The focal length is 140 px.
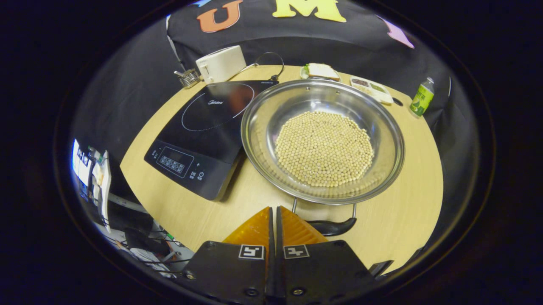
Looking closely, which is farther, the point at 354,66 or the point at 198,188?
the point at 354,66

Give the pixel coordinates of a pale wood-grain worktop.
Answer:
(407, 178)

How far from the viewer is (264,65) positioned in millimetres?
551

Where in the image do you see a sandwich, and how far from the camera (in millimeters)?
(321, 70), 383 millimeters

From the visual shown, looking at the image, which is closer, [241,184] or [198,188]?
[198,188]

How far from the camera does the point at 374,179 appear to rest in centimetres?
16.4

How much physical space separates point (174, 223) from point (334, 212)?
29.9 cm

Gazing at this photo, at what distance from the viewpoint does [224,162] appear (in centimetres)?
19.3

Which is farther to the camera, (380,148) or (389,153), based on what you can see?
(380,148)

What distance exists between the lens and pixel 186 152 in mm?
209

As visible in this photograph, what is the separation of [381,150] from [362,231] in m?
0.167

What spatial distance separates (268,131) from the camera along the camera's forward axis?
0.825 feet

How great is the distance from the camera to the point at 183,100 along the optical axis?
16.82 inches

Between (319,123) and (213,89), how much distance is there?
32.0 cm

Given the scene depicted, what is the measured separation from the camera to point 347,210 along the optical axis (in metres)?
0.178

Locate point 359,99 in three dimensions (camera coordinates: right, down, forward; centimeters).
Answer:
(19.6, -14.4, 23.9)

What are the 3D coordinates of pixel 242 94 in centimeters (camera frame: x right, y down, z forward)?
(-7.3, -16.9, 29.4)

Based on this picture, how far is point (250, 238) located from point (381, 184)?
0.180m

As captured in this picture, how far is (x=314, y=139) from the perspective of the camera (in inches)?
9.71
